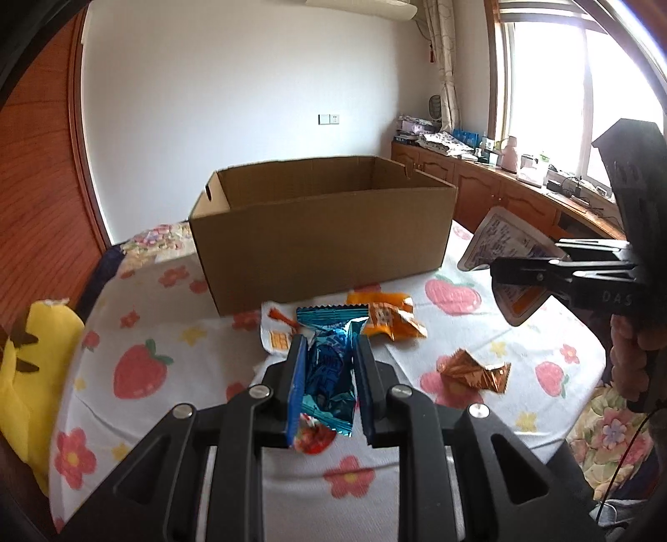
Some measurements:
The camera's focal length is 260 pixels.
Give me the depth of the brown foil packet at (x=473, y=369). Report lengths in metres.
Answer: 0.188 metres
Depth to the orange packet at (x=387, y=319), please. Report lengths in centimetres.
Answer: 24.9 centimetres
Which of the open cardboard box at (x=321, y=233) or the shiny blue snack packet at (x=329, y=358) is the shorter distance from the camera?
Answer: the shiny blue snack packet
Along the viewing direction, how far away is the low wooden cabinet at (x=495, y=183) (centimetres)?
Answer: 117.3 centimetres
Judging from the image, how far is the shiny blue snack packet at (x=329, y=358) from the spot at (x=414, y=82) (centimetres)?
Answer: 247.1 centimetres
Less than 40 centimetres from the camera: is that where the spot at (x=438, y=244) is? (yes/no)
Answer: yes
